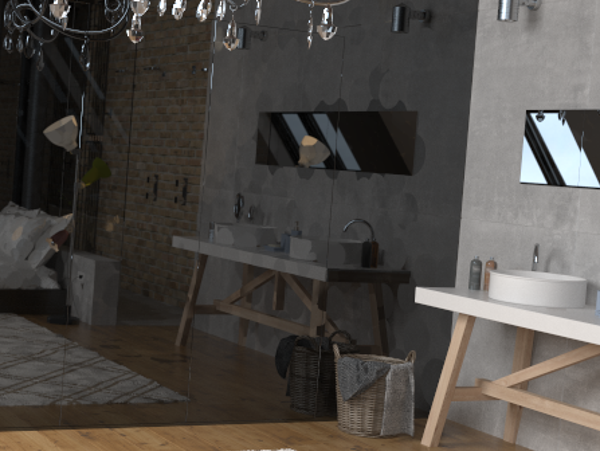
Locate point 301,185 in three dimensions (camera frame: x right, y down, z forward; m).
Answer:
(0.00, -0.20, 6.11)

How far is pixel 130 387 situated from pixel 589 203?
2.36m

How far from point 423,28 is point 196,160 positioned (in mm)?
1501

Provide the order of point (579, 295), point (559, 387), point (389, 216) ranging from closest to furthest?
point (579, 295)
point (559, 387)
point (389, 216)

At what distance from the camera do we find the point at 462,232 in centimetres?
663

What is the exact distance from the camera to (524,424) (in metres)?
6.16

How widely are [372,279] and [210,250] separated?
0.98 meters

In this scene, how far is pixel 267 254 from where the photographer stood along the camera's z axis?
19.8 ft

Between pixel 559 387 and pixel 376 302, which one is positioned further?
pixel 376 302

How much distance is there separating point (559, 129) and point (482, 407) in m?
1.52

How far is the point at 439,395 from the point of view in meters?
5.93

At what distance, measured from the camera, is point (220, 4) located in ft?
14.2

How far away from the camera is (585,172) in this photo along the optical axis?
5.86m

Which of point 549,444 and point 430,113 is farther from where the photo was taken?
point 430,113

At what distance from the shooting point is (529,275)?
235 inches

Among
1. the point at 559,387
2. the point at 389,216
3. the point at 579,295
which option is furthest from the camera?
the point at 389,216

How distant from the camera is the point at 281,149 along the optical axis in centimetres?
603

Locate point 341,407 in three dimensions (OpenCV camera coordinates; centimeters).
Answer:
(20, 92, 608)

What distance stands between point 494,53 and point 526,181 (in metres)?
0.75

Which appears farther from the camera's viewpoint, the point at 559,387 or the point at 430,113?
the point at 430,113

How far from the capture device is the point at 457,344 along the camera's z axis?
5870 millimetres

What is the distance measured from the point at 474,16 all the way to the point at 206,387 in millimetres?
2485

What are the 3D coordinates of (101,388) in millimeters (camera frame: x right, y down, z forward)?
(-946, 778, 5622)
